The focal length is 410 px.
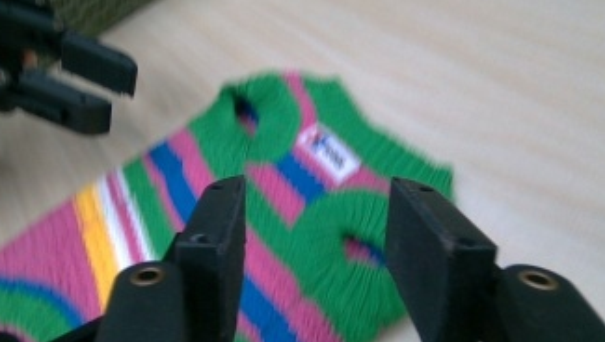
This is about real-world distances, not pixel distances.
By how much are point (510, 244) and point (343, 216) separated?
0.233 feet

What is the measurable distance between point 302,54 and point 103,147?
0.478 ft

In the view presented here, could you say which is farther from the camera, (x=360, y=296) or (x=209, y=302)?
(x=360, y=296)

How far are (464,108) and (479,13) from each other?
7.8 cm

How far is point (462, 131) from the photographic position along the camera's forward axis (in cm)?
21.2

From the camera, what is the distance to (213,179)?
0.21 m

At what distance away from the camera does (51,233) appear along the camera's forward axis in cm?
21.7

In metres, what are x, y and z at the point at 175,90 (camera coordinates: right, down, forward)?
(-0.088, -0.056, 0.277)

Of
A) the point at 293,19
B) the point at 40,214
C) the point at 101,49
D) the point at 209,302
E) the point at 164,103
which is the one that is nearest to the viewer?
the point at 209,302

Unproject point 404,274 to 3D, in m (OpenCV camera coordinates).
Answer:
(0.023, 0.023, 0.092)

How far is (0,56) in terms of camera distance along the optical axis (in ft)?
0.73

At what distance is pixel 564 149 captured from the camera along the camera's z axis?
195 millimetres

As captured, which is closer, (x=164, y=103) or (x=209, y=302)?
(x=209, y=302)

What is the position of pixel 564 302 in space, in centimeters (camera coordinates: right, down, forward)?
(3.9, 2.0, 6.3)

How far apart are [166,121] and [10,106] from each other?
0.09 metres

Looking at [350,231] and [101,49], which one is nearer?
[350,231]

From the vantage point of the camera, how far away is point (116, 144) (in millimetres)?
259

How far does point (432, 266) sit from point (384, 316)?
9.6cm

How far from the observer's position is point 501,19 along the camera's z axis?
0.25 m

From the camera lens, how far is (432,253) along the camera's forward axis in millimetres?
77

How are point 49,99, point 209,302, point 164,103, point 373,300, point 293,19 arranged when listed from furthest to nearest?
1. point 293,19
2. point 164,103
3. point 49,99
4. point 373,300
5. point 209,302

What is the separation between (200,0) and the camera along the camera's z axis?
0.34 meters

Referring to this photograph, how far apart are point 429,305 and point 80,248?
0.628ft
